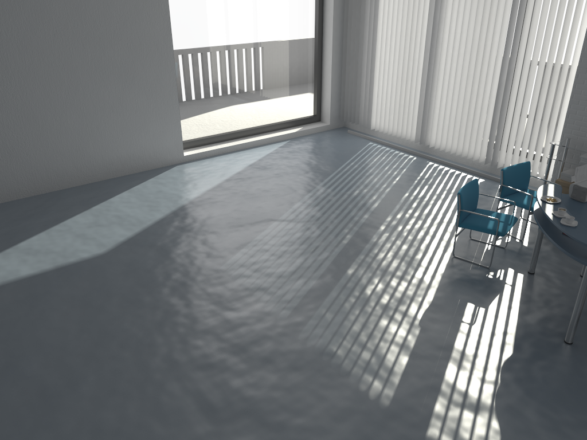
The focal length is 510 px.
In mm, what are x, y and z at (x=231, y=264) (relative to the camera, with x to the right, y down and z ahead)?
(-630, 450, 5149)

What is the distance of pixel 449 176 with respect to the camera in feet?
24.1

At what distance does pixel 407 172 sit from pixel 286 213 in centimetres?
228

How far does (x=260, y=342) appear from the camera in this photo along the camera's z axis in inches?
160

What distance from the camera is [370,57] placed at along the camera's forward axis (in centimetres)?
864

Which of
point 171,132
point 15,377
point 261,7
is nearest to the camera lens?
point 15,377

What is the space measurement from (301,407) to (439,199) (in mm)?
3974

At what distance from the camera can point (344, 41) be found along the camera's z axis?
8959 mm

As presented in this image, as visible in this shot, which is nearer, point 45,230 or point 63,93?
point 45,230

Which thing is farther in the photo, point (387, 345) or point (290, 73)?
point (290, 73)

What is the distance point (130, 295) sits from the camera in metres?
4.66

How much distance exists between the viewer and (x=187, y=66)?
7771 millimetres

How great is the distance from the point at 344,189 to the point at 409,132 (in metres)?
2.18

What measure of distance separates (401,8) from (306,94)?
7.50 ft

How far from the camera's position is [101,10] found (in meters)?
6.47

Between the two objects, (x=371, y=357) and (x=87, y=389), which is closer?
(x=87, y=389)

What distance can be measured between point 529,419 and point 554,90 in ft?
15.0

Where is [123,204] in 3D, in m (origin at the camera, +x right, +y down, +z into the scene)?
(-2.17, -0.19, 6.48)

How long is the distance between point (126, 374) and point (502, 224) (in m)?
3.71

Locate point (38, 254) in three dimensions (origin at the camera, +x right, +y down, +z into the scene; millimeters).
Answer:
(-2687, 359, 5348)

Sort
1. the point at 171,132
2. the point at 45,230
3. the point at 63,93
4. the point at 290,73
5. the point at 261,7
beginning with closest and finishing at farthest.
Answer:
1. the point at 45,230
2. the point at 63,93
3. the point at 171,132
4. the point at 261,7
5. the point at 290,73

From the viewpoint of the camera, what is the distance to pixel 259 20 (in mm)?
8252

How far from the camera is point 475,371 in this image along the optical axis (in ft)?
12.3
